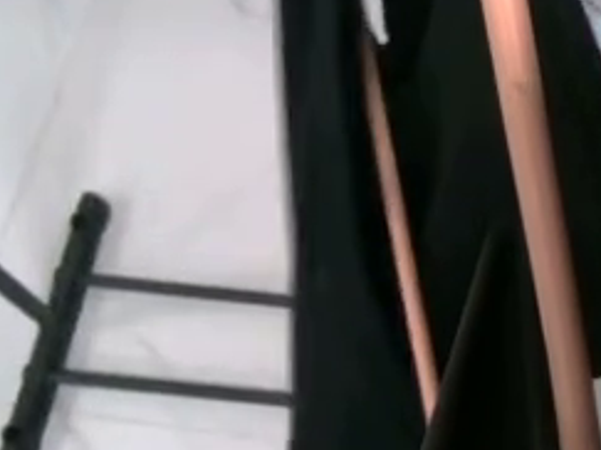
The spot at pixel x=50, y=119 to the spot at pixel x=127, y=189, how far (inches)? It comes to 6.7 inches.
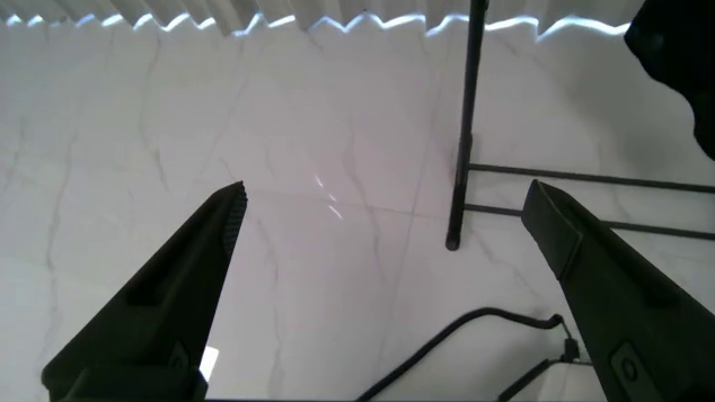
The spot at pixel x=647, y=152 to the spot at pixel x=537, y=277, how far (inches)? It comes to 20.3 inches.
